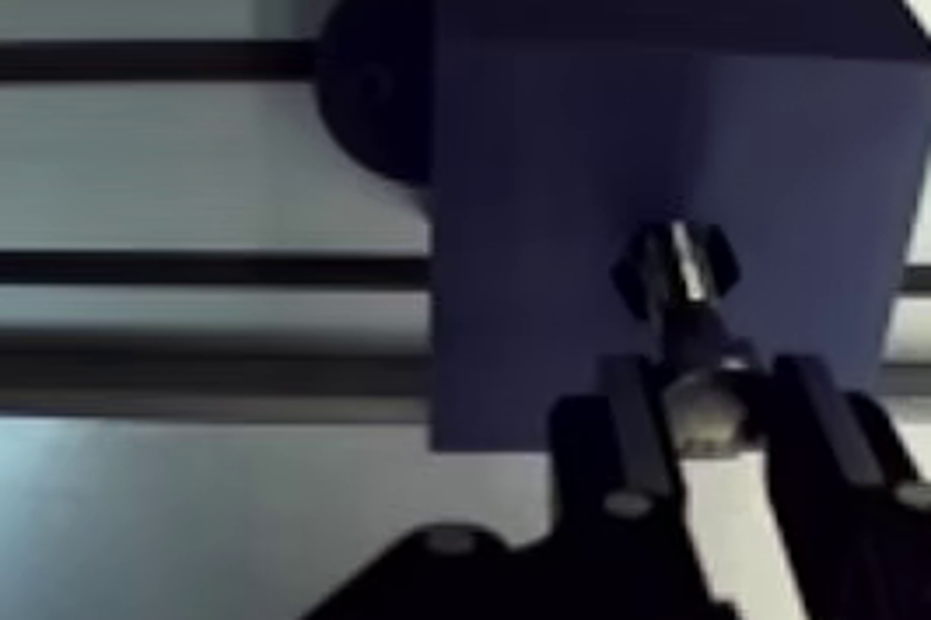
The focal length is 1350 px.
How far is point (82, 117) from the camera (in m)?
0.26
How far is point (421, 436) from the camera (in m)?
0.30
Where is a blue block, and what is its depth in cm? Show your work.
Location: (691, 75)
Opposite edges: (433, 170), (927, 166)
Apparent span = √((927 - 433)² + (170 - 166)²) = 494 px
Real span ≈ 7.4 cm
Distance = focal length · real span / apparent span = 1350 · 7.4 / 494 = 20.2 cm
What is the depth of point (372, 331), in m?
0.30
